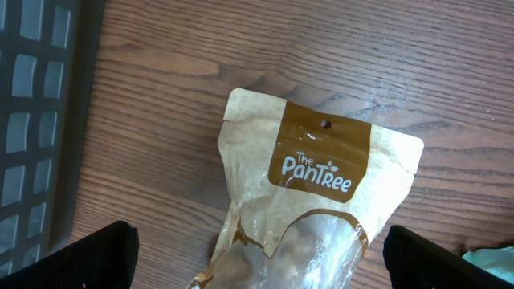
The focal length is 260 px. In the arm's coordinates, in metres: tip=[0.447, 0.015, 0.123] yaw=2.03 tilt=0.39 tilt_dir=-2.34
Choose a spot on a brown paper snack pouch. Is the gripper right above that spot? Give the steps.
Brown paper snack pouch: at (320, 167)
Going straight down, the gripper lands at: (273, 182)
Error right in the image ≈ 0.032 m
Error up in the image ≈ 0.011 m
Image right, in the arm's axes = (cos(yaw), sin(yaw)) = (cos(2.03), sin(2.03)) = (-0.443, 0.896)
Image up, in the arm's axes = (-sin(yaw), cos(yaw)) = (-0.896, -0.443)
Move = error right × image right + error up × image up = 0.032 × (-0.443, 0.896) + 0.011 × (-0.896, -0.443) = (-0.024, 0.024) m
Goal = tip + move = (0.447, 0.015) + (-0.024, 0.024) = (0.423, 0.039) m
Length of the move = √((-0.024)² + 0.024²) = 0.034 m
Lined up (within 0.02 m)? 0.034 ≥ 0.02, so no
